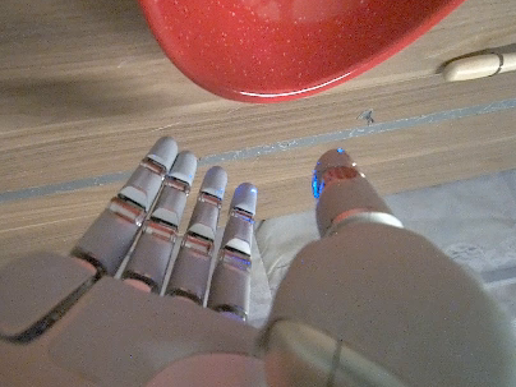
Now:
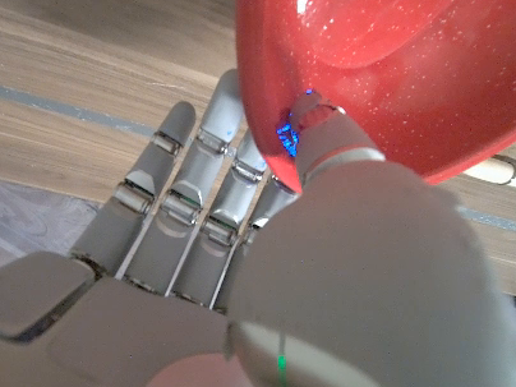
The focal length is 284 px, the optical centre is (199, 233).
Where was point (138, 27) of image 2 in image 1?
[130, 94]
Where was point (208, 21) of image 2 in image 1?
hidden
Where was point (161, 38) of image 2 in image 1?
[151, 94]
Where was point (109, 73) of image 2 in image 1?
[114, 139]
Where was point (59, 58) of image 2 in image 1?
[70, 146]
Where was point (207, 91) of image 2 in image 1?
[201, 116]
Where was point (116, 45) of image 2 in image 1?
[115, 115]
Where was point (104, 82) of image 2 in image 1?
[111, 148]
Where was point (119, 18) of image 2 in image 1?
[113, 95]
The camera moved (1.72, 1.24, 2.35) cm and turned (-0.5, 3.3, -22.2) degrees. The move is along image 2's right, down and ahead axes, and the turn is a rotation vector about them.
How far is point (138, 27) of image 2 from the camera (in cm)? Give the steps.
Match in image 1: (130, 94)
Lens distortion: small, but non-square pixels can throw off triangulation
Estimated depth ≈ 18.7 cm
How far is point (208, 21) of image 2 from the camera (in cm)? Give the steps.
Match in image 1: hidden, so can't triangulate
Estimated depth ≈ 17.6 cm
